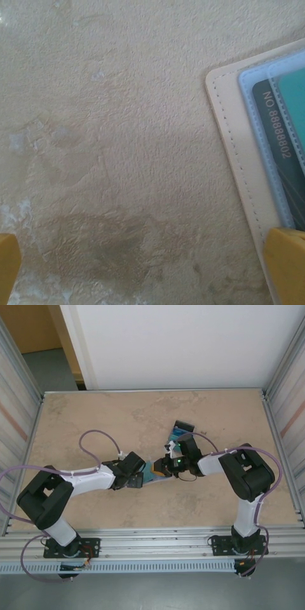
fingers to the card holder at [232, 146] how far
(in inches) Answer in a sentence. The card holder at [232, 146] sits 2.0 inches from the gripper's fingertips.
